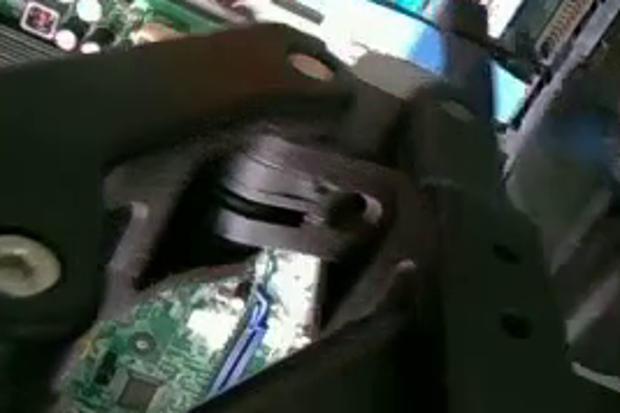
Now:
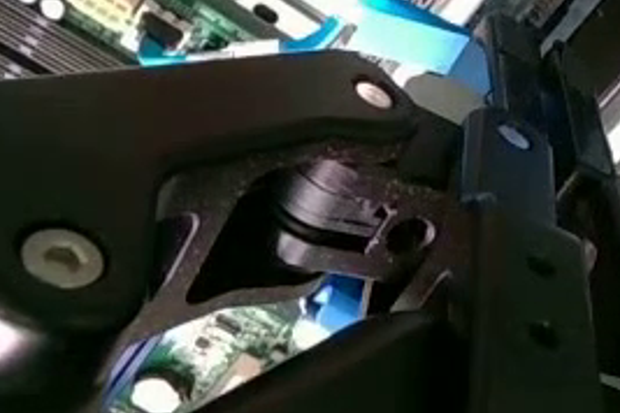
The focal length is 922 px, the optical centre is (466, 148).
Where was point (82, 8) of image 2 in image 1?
hidden
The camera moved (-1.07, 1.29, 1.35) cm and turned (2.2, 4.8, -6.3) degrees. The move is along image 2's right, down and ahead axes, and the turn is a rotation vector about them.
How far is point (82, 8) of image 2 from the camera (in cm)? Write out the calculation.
Match in image 1: hidden, so can't triangulate
Depth: about 29.1 cm
